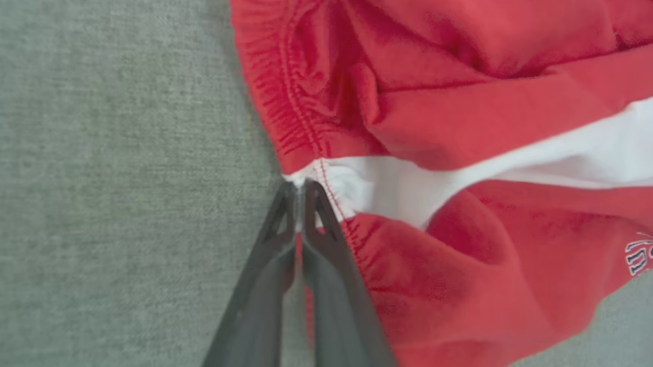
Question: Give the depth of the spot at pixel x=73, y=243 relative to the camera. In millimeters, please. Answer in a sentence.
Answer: Relative to the camera, the spot at pixel x=73, y=243 sits at a depth of 73 millimeters.

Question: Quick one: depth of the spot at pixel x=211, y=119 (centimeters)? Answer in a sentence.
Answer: Measured from the camera, the spot at pixel x=211, y=119 is 8.5 centimeters away.

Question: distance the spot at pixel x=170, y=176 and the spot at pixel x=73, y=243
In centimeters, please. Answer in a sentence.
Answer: A straight line from the spot at pixel x=170, y=176 to the spot at pixel x=73, y=243 would be 2.6 centimeters long.

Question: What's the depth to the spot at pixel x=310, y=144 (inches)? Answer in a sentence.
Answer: The distance from the camera to the spot at pixel x=310, y=144 is 3.8 inches.

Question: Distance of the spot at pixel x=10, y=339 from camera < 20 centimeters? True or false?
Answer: True.

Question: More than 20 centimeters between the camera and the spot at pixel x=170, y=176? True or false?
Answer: False.

